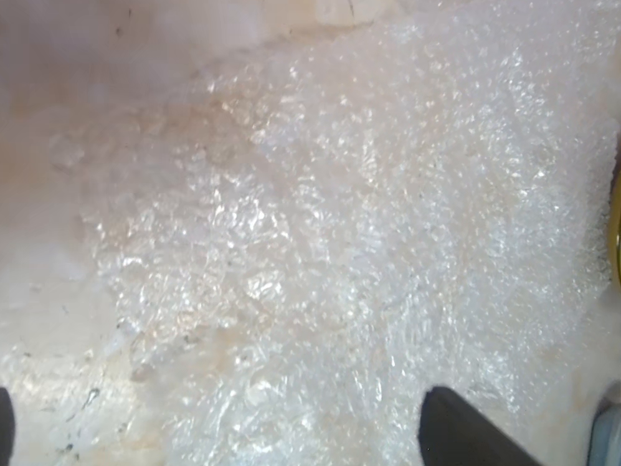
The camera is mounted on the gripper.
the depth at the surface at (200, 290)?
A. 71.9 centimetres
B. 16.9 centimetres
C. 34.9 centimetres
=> B
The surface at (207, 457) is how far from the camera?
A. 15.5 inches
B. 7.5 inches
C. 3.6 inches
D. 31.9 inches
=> B
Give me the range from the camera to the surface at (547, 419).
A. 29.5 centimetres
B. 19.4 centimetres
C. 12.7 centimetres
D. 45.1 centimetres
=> D
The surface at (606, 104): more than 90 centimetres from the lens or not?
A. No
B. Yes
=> A
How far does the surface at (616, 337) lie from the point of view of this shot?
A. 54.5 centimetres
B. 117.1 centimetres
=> A
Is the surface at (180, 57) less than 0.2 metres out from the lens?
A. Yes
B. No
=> A
